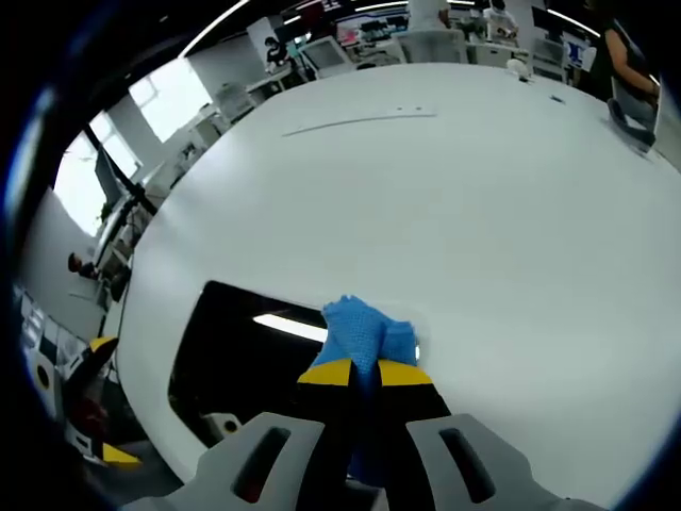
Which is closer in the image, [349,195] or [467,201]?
[467,201]

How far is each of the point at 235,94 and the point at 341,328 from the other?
4.058 metres

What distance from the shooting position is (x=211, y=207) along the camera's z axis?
0.324m

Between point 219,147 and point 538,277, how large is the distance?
0.814 m

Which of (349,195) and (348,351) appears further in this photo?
(349,195)

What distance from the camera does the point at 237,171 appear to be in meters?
0.366

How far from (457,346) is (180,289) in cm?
31.9

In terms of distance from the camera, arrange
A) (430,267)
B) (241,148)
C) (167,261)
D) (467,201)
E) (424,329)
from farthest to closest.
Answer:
(241,148) → (167,261) → (467,201) → (430,267) → (424,329)

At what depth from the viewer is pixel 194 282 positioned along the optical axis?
0.758 feet

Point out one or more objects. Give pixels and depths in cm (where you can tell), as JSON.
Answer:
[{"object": "blue cloth", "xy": [362, 330], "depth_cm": 11.7}, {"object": "mirror", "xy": [245, 357]}]

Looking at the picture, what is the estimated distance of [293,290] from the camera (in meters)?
0.183

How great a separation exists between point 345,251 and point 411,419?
0.145m

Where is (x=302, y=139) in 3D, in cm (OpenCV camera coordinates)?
(-9.2, -21.5, 35.0)

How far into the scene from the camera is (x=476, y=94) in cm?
32.3

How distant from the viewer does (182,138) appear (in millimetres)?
3188

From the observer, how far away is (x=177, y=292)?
23.4 centimetres

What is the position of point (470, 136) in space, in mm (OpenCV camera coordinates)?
(154, -165, 236)

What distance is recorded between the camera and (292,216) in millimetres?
234
